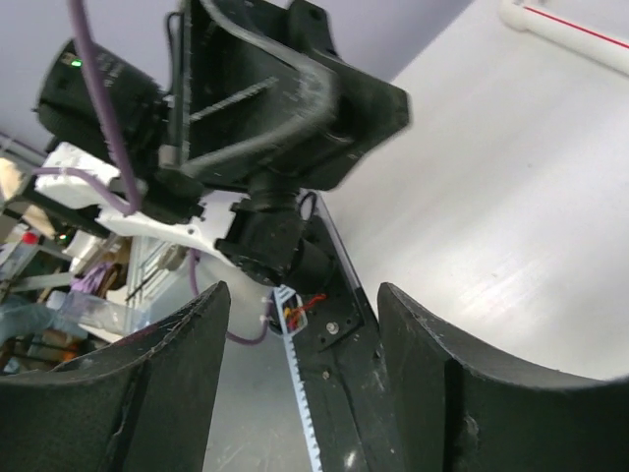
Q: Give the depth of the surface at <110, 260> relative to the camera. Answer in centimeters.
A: about 131.5 centimeters
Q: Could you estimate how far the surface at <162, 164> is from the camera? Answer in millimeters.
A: about 169 millimeters
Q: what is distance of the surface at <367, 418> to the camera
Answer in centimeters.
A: about 37.8 centimeters
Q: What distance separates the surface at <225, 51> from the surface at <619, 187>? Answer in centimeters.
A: about 33.2 centimeters
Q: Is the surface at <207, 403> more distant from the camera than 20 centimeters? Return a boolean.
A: false
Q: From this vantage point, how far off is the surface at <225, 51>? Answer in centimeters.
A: about 17.0 centimeters
